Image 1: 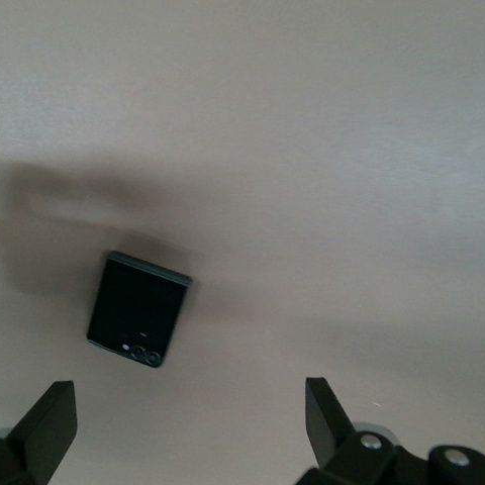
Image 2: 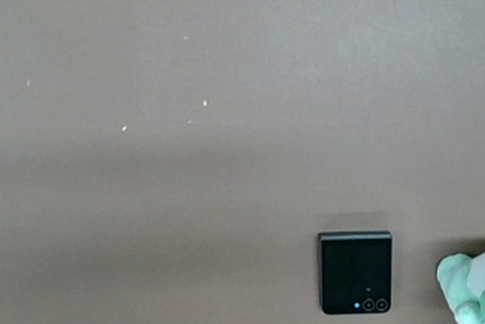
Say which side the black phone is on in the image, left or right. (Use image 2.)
Right.

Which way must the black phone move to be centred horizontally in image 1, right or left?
Right.

